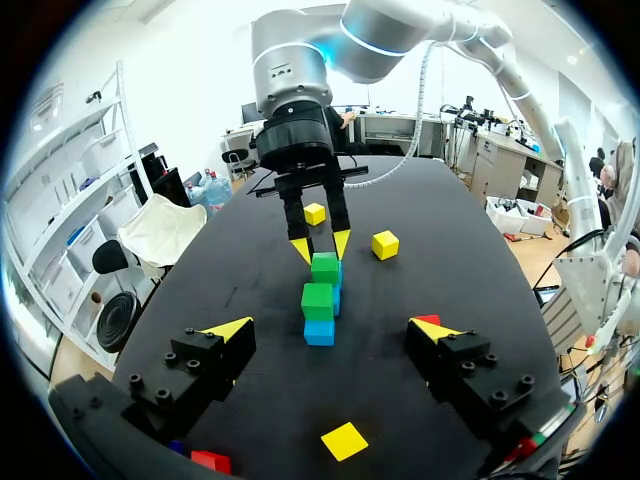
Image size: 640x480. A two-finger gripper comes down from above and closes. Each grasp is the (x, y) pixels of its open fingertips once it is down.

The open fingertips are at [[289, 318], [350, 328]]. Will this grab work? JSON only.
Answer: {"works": true}

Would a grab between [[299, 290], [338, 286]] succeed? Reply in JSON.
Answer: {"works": false, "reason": "slips"}

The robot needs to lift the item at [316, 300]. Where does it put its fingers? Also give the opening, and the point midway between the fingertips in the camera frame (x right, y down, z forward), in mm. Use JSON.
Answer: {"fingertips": [[296, 317], [345, 316]], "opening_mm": 55, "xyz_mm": [-10, 82, 227]}

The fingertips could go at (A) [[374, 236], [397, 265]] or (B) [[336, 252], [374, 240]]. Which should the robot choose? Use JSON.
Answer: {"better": "A", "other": "slips"}

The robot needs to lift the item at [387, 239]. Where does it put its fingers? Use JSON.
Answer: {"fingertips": [[367, 256], [402, 246]]}

